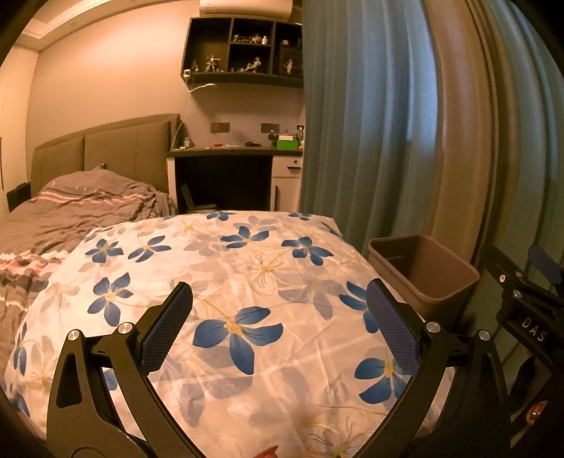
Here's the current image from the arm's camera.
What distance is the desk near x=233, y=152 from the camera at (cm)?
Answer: It's roughly 135.2 cm from the lens.
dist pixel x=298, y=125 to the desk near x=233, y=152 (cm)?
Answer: They're about 73.2 cm apart.
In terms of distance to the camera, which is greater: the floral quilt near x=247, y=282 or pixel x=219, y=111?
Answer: The more distant is pixel x=219, y=111.
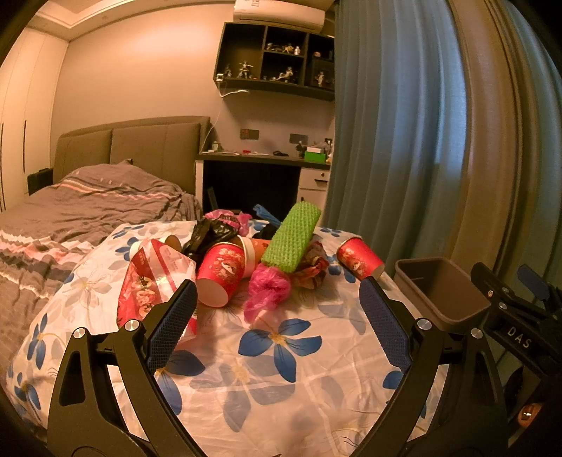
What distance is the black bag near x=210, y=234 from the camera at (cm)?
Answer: It's roughly 32.4 cm from the lens.
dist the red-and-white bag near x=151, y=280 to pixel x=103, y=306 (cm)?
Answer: They're about 11.5 cm apart.
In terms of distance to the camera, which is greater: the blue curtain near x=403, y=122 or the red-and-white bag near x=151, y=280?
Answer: The more distant is the blue curtain.
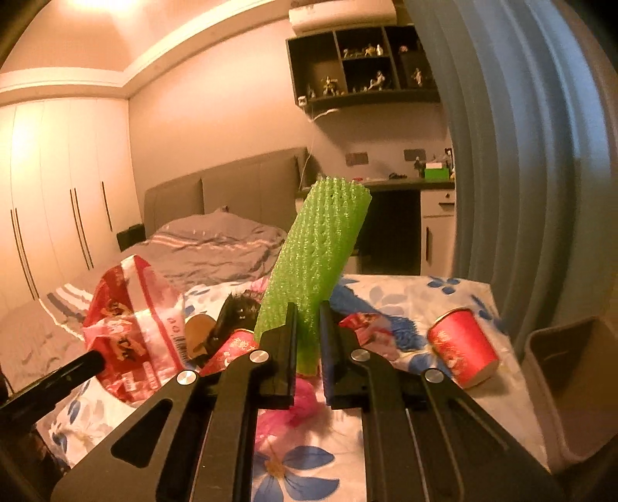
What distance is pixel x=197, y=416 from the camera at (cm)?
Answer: It's roughly 5.3 cm from the lens.
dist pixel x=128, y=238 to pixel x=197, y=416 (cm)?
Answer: They're about 287.6 cm apart.
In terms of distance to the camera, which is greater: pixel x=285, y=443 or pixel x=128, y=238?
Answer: The more distant is pixel x=128, y=238.
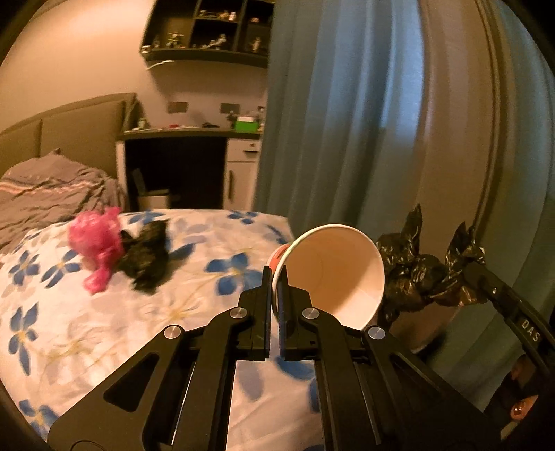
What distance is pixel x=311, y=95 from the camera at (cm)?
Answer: It's roughly 76.7 cm from the lens.
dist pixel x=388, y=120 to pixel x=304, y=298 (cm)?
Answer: They're about 65.7 cm apart.
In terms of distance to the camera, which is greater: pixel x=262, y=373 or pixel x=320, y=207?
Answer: The more distant is pixel x=320, y=207.
